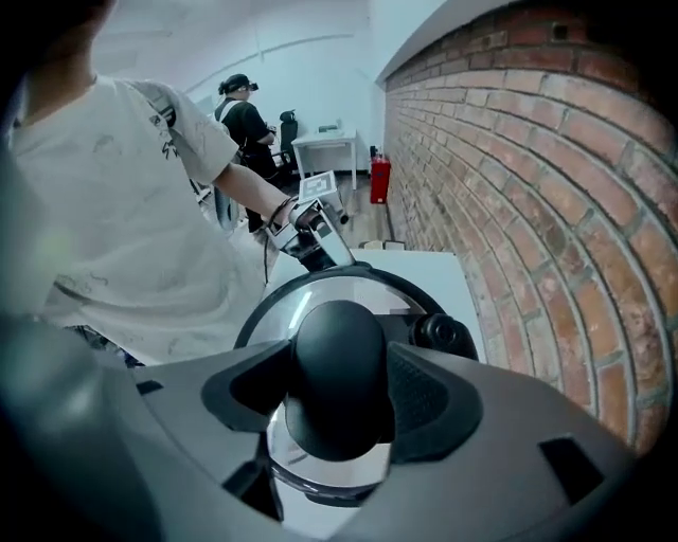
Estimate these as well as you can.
From where the picture was taken, the spot at pixel (329, 168) is about 2.43m away.
The Euclidean distance from the spot at pixel (274, 228) to the spot at pixel (329, 168) measures 2.65m.
For the spot at pixel (367, 184) versus the spot at pixel (274, 228), closer to the camera is the spot at pixel (274, 228).
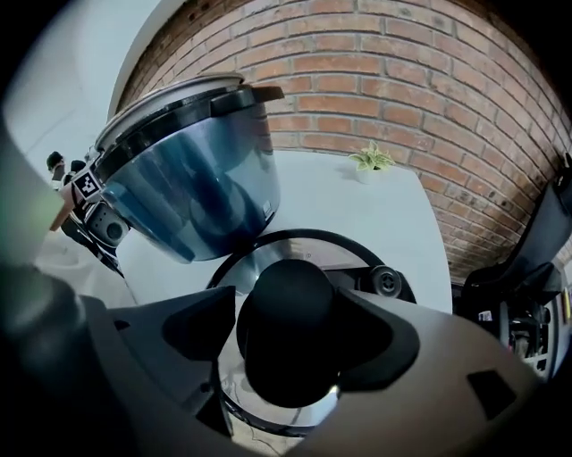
From where the picture was taken, the plant at (370, 161) is about 0.23m away.
The Euclidean distance from the plant at (370, 161) to the spot at pixel (187, 301) measures 0.33m.
For the table at (357, 210) versus the spot at pixel (333, 175), closer to the camera is the table at (357, 210).
